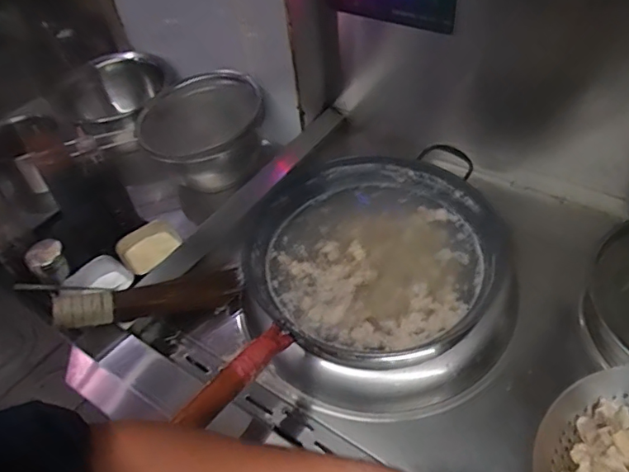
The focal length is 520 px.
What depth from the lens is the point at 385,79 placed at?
1212 millimetres

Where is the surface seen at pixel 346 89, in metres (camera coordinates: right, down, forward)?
(0.070, -0.320, 1.143)

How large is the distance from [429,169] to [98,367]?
1.980 feet

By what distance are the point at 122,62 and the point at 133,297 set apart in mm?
604

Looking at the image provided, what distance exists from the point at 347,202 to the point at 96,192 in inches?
17.71

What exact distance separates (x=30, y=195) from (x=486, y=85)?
3.439 feet

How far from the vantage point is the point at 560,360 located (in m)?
0.782

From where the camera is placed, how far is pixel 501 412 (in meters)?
0.713

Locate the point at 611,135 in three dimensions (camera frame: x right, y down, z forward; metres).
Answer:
(0.563, -0.190, 0.992)

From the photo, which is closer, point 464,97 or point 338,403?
point 338,403

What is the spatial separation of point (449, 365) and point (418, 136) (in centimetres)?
82.3

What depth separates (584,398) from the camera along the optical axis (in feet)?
2.111

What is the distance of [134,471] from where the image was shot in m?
0.396

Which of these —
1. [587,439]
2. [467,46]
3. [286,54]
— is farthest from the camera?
[467,46]

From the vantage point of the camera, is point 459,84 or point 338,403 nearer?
point 338,403

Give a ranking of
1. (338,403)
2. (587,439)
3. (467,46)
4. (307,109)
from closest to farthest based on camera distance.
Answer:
(587,439)
(338,403)
(307,109)
(467,46)

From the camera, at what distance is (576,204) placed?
0.948 meters

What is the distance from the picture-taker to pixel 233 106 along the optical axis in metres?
1.025

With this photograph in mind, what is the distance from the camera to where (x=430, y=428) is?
71.0 cm

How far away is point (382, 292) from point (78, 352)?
451mm

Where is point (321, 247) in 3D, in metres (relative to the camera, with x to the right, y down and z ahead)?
(0.011, 0.017, 0.820)

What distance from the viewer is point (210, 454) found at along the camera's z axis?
43.1 cm

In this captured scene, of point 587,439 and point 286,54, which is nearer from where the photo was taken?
point 587,439
